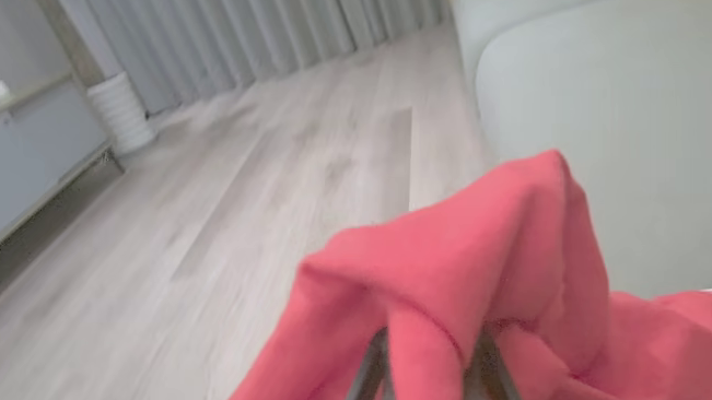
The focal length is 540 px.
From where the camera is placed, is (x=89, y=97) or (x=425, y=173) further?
(x=89, y=97)

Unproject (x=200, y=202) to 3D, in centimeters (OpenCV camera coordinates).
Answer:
(-57.6, 1.9, 212.7)

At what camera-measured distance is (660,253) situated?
0.460m

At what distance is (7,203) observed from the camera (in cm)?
216.3

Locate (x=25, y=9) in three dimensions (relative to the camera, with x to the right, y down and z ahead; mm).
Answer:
(-1664, -952, 3098)

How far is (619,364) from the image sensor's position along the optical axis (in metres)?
0.136

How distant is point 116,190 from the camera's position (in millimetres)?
2689

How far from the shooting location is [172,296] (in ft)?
5.019

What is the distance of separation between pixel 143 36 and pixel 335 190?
2.513m

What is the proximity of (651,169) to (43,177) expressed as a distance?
2.417m

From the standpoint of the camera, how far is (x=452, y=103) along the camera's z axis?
7.030ft

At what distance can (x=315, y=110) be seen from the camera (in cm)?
268.5

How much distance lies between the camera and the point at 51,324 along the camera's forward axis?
5.447ft

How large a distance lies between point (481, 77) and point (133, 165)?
2.230 metres

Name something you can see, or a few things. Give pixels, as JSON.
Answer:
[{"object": "garment", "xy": [494, 316]}]

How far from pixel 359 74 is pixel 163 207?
1.304m

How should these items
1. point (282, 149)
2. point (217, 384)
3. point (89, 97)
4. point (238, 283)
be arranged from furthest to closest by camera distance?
point (89, 97) → point (282, 149) → point (238, 283) → point (217, 384)

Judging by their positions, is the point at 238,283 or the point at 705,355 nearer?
the point at 705,355
